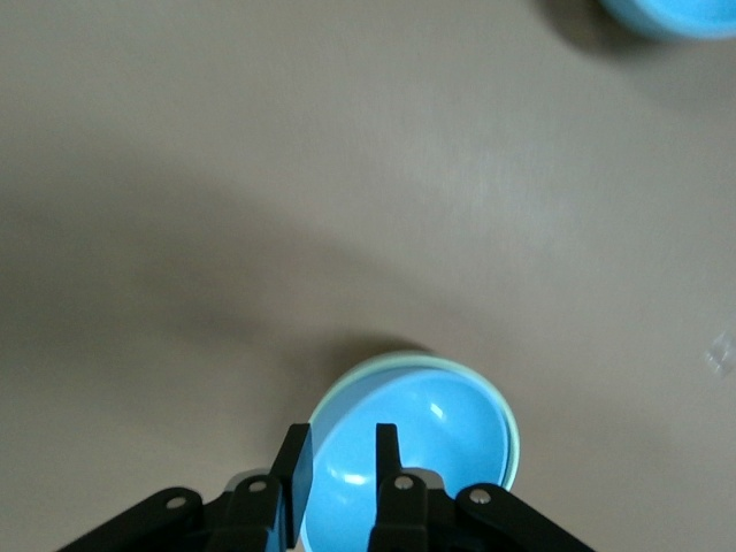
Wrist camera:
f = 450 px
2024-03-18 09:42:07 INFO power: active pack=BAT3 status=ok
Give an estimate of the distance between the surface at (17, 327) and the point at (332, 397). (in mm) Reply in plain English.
Roughly 212 mm in a straight line.
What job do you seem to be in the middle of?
I seem to be picking up or placing a blue bowl or cup with my gripper.
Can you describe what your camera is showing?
Two black gripper fingers are over a shiny blue bowl or cup with a pale green rim on a plain greyish surface, with part of another blue object at the top right.
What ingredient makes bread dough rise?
Yeast
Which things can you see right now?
Blue bowl or cup with a pale green rim, part of another blue object, small clear item, gripper fingers
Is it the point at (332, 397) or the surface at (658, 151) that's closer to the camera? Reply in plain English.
The point at (332, 397), it seems.
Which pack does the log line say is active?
BAT3
